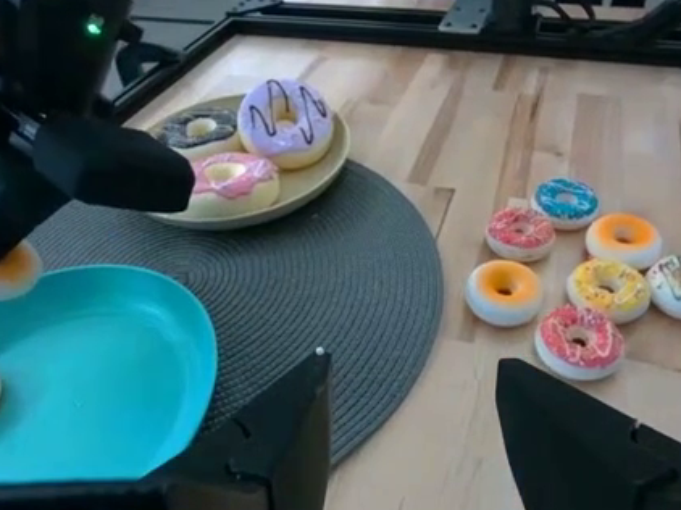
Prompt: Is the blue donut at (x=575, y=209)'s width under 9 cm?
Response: yes

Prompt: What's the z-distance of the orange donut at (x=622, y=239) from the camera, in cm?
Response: 36.6 cm

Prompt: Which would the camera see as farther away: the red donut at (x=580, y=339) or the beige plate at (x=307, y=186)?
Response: the beige plate

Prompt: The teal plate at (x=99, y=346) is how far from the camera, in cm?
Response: 33.0 cm

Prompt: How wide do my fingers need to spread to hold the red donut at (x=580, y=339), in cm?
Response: 4.9 cm

